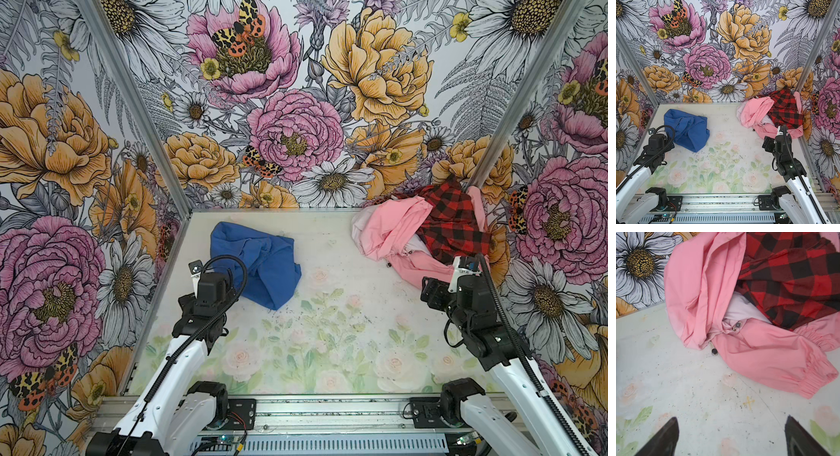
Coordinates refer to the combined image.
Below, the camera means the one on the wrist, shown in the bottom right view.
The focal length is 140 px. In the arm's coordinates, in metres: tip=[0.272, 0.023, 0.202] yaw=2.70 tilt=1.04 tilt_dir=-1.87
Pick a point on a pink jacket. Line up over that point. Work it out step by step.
Pink jacket: at (761, 361)
Spot straight below the gripper: (754, 432)
Gap right in the image ~ 0.029 m
Gap up in the image ~ 0.108 m
Image right, in the arm's axes = (cos(yaw), sin(yaw)) = (cos(2.70), sin(2.70)) = (-0.904, 0.427)
Image up, in the arm's axes = (-sin(yaw), cos(yaw)) = (-0.427, -0.904)
Move = gap right * image right + gap up * image up = 0.029 * (-0.904, 0.427) + 0.108 * (-0.427, -0.904) = (-0.072, -0.085) m
Target = tip + move = (0.272, 0.023) + (-0.072, -0.085) = (0.200, -0.062) m
Length of the move = sqrt((-0.072)**2 + (-0.085)**2) = 0.111 m
Lined up before the move (within 0.02 m)? 0.111 >= 0.02, so no
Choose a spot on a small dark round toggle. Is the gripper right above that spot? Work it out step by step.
Small dark round toggle: at (714, 351)
Spot straight below the gripper: (754, 432)
Gap right in the image ~ -0.088 m
Gap up in the image ~ 0.171 m
Image right, in the arm's axes = (cos(yaw), sin(yaw)) = (cos(2.70), sin(2.70)) = (-0.904, 0.427)
Image up, in the arm's axes = (-sin(yaw), cos(yaw)) = (-0.427, -0.904)
Move = gap right * image right + gap up * image up = -0.088 * (-0.904, 0.427) + 0.171 * (-0.427, -0.904) = (0.007, -0.192) m
Target = tip + move = (0.272, 0.023) + (0.007, -0.192) = (0.279, -0.169) m
Length of the move = sqrt(0.007**2 + (-0.192)**2) = 0.192 m
Lined up (within 0.02 m)? 0.192 >= 0.02, so no
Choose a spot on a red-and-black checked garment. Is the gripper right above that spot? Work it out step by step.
Red-and-black checked garment: at (799, 273)
Spot straight below the gripper: (754, 432)
Gap right in the image ~ 0.121 m
Gap up in the image ~ 0.249 m
Image right, in the arm's axes = (cos(yaw), sin(yaw)) = (cos(2.70), sin(2.70)) = (-0.904, 0.427)
Image up, in the arm's axes = (-sin(yaw), cos(yaw)) = (-0.427, -0.904)
Move = gap right * image right + gap up * image up = 0.121 * (-0.904, 0.427) + 0.249 * (-0.427, -0.904) = (-0.216, -0.173) m
Target = tip + move = (0.272, 0.023) + (-0.216, -0.173) = (0.056, -0.150) m
Length of the move = sqrt((-0.216)**2 + (-0.173)**2) = 0.277 m
Lined up (within 0.02 m)? 0.277 >= 0.02, so no
